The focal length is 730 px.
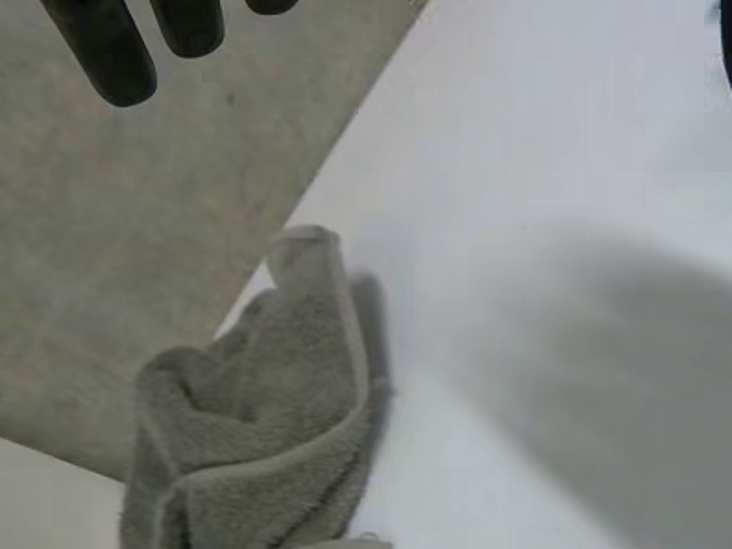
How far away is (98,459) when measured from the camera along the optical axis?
2.285ft

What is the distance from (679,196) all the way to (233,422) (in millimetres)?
223

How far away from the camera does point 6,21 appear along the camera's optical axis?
57.8 centimetres

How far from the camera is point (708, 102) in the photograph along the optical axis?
10.92 inches

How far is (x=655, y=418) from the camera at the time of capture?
0.226 m

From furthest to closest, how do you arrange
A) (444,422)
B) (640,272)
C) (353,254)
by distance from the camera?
(353,254) > (444,422) > (640,272)

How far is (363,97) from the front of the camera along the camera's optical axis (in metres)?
0.678

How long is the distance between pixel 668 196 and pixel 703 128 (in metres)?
0.031

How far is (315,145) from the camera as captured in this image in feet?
2.221

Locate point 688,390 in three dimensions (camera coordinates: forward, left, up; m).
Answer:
(0.221, -0.101, -0.036)

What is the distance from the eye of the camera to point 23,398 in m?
0.662

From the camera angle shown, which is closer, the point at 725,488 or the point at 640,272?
the point at 725,488

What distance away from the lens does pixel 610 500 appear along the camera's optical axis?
0.738ft

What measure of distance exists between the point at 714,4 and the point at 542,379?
18.0 cm

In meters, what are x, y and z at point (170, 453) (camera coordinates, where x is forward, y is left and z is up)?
(0.370, 0.097, -0.090)

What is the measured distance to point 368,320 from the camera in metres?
0.428

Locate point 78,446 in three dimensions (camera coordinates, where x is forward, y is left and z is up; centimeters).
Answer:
(68.8, 26.5, -15.9)

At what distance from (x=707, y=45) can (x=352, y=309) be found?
0.203 meters

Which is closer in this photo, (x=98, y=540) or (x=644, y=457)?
(x=644, y=457)

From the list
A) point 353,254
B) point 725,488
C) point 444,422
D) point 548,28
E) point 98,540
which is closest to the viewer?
point 725,488

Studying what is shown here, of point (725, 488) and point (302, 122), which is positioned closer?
point (725, 488)

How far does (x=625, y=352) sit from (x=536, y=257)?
7.9 centimetres

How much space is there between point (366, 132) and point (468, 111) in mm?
177
